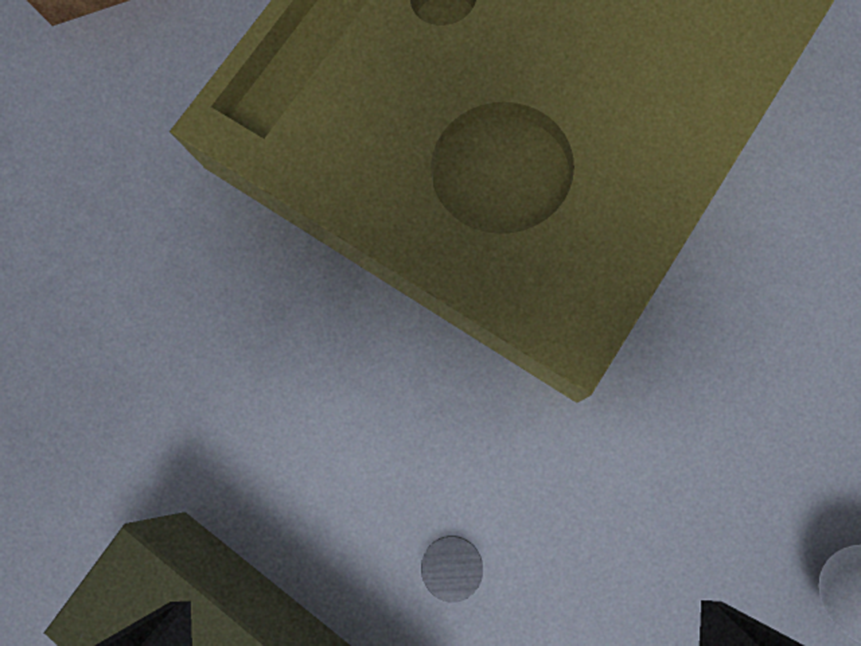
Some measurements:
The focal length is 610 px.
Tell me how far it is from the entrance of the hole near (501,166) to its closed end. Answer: 8 mm
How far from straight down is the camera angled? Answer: 13 degrees
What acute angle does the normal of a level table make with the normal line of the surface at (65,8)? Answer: 90 degrees
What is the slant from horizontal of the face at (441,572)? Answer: 0 degrees
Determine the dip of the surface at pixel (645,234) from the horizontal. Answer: 0 degrees
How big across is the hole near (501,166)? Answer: 42 mm
